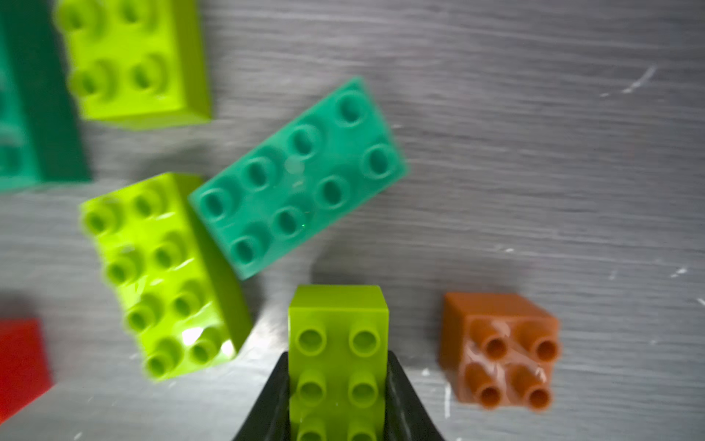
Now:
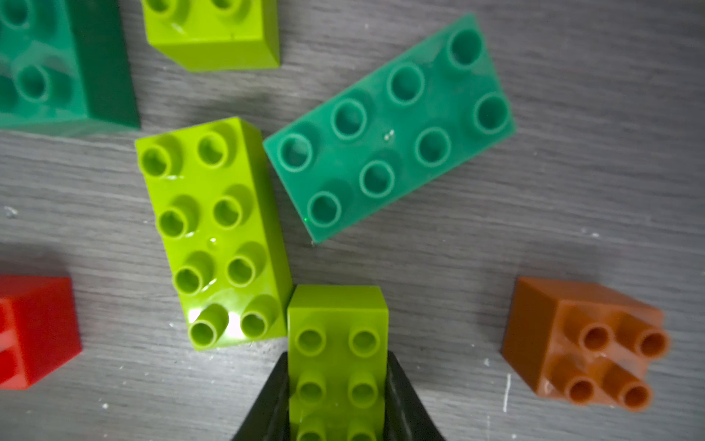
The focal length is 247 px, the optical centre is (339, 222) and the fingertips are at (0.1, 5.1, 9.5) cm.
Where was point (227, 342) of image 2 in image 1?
[182, 371]
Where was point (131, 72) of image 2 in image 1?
[80, 135]
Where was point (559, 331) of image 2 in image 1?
[469, 343]
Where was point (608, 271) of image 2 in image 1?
[525, 281]
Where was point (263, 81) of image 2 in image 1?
[200, 133]
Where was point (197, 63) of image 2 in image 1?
[136, 125]
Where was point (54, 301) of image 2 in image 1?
[23, 343]
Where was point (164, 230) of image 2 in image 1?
[111, 279]
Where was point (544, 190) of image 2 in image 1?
[459, 213]
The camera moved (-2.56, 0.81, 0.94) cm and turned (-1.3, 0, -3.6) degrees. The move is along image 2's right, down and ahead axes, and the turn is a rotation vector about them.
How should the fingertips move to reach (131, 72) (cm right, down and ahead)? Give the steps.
In image 1: (80, 135)
Lens distortion: small
Corrected for the turn = (80, 135) rotated by (1.3, 0, 3.6) degrees = (84, 112)
Parallax in x = 84 − 131 = -47 px
Pixels from centre = 84 − 339 = -255 px
Depth = (focal length × move right − pixels from centre × move ahead) / parallax = (247 × (-2.56) − (-255) × 0.94) / (-47) = (-632.32 − (-239.7)) / (-47) = -392.62 / (-47) = 8.4 cm
Right of the camera ≈ -7.1 cm
Down from the camera ≈ -4.7 cm
Offset = (right, down, depth) − fingertips = (-7.1, -4.7, 8.4) − (0.1, 5.1, 9.5) = (-7.2, -9.8, -1.1) cm
Would the fingertips close on that exact spot? no
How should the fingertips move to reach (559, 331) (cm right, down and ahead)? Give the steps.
In image 1: (469, 343)
Lens distortion: small
Corrected for the turn = (469, 343) rotated by (1.3, 0, 3.6) degrees = (460, 344)
Parallax in x = 460 − 559 = -99 px
Pixels from centre = 460 − 339 = 121 px
Depth = (focal length × move right − pixels from centre × move ahead) / parallax = (247 × (-2.56) − 121 × 0.94) / (-99) = (-632.32 − 113.74) / (-99) = -746.06 / (-99) = 7.5 cm
Right of the camera ≈ 6.8 cm
Down from the camera ≈ 3.1 cm
Offset = (right, down, depth) − fingertips = (6.8, 3.1, 7.5) − (0.1, 5.1, 9.5) = (6.7, -2.0, -2.0) cm
Would the fingertips close on that exact spot? no
